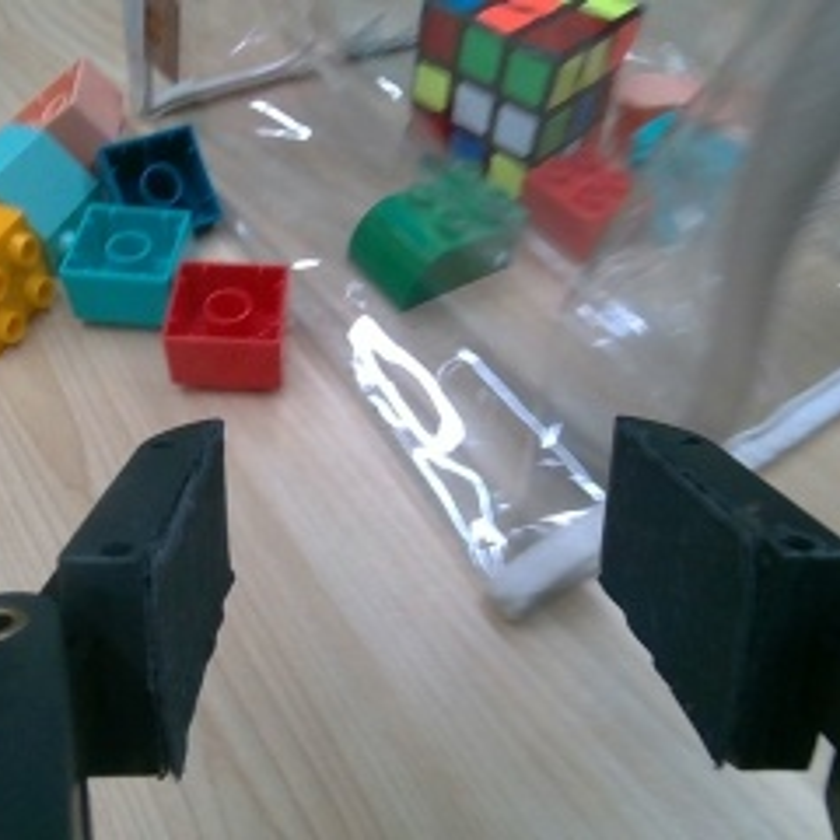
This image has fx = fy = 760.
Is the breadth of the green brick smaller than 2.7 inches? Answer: yep
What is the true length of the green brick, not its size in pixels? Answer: approximately 2.0 inches
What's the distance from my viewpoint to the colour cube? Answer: approximately 9.6 inches
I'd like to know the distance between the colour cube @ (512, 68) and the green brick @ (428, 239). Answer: approximately 2.5 inches
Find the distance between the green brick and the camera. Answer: approximately 9.3 inches
